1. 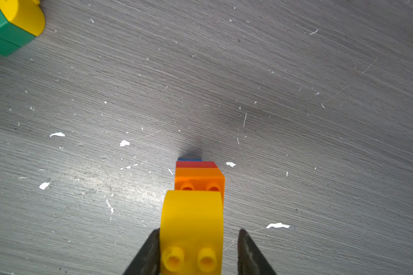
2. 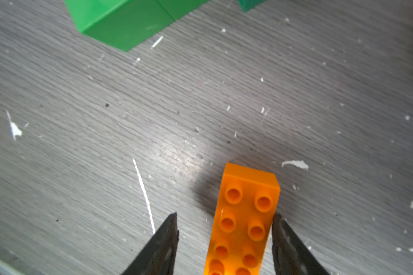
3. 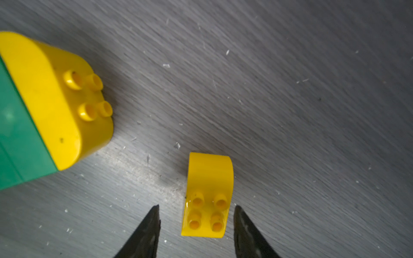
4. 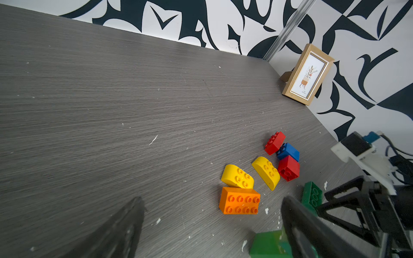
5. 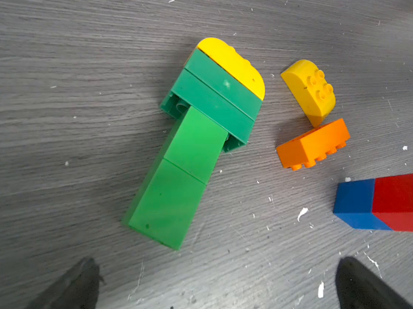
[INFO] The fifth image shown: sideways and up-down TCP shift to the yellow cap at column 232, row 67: right: 0.6 inches, up: 1.8 inches
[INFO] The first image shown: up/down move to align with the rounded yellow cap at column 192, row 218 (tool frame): up: 0.8 inches
